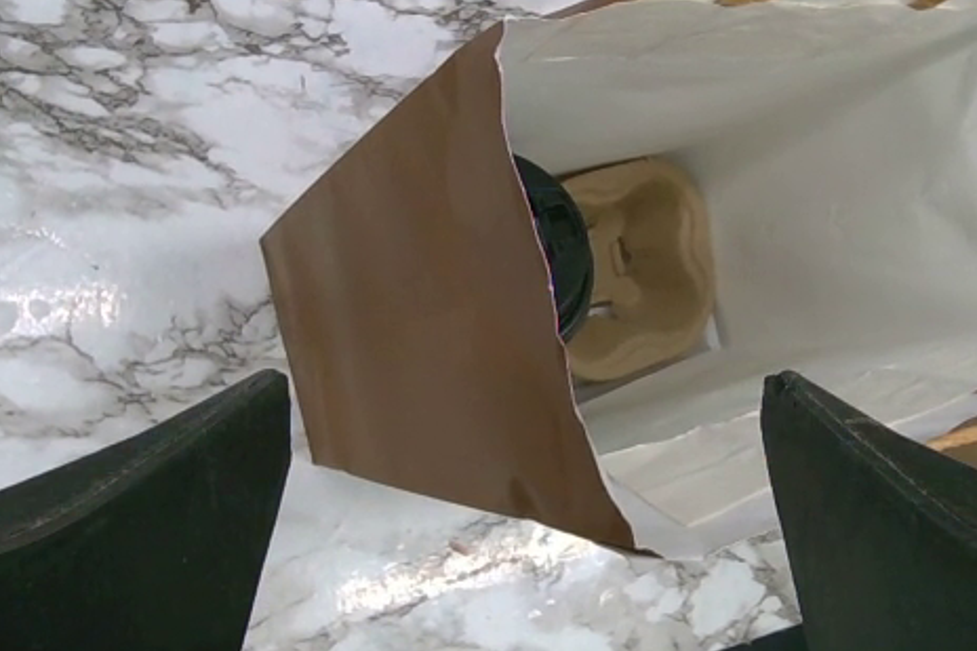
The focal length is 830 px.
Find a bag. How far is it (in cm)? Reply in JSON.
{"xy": [895, 161], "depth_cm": 33.1}
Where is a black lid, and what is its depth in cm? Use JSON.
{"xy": [559, 222], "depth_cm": 30.3}
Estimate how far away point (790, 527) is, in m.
0.13
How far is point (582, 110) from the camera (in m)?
0.30
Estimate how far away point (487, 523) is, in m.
0.43
